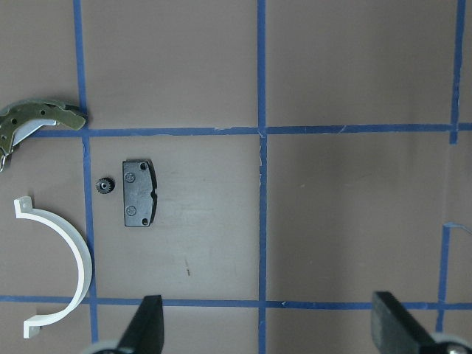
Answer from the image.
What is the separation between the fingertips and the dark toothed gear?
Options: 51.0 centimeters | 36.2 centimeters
36.2 centimeters
